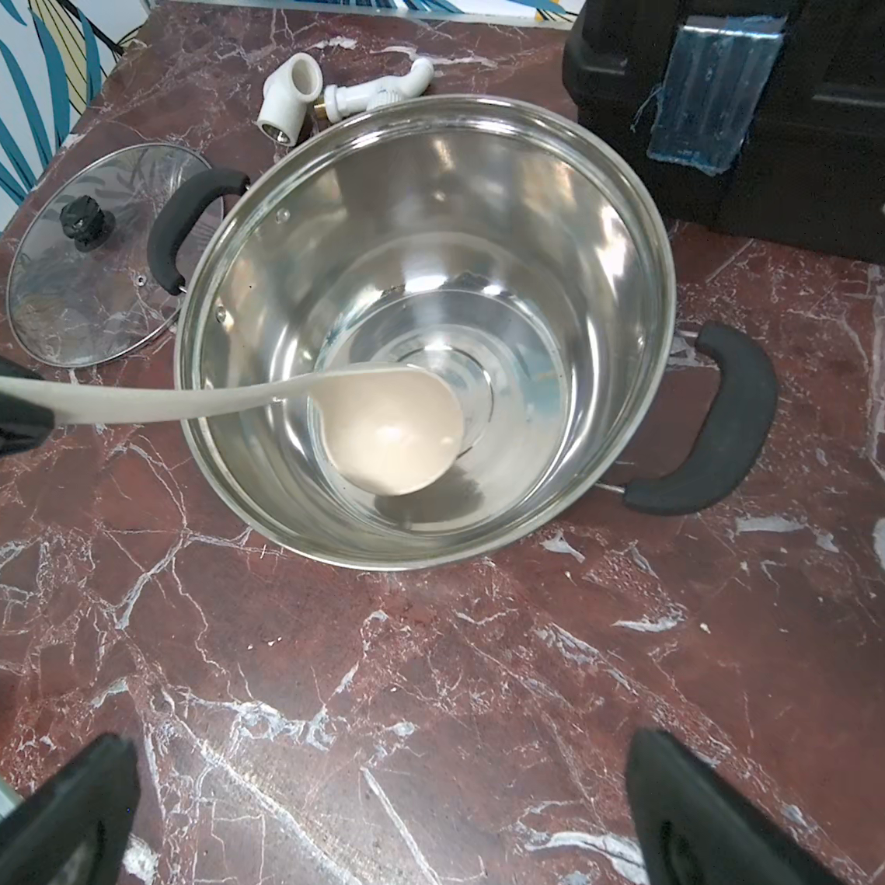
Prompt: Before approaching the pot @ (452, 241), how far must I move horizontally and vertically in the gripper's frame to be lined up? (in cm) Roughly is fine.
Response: right: 5 cm and up: 5 cm

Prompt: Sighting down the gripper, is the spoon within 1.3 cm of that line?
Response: no

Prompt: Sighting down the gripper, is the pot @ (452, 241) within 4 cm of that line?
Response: no

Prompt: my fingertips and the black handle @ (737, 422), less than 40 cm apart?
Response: yes

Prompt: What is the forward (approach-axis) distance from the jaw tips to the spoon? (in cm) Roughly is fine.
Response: approximately 22 cm

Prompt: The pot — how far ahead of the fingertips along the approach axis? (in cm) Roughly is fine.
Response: approximately 32 cm

